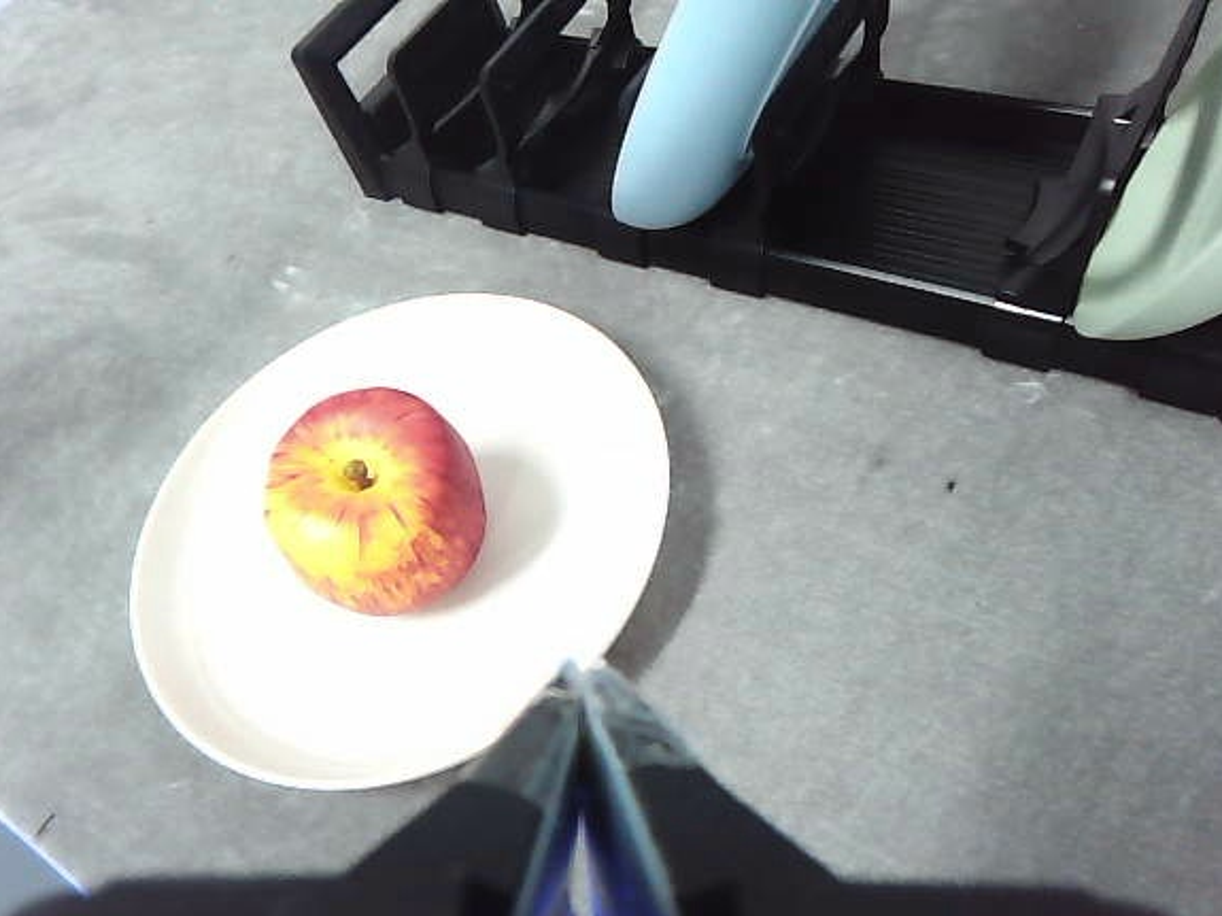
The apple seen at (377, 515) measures 7.2 cm across.
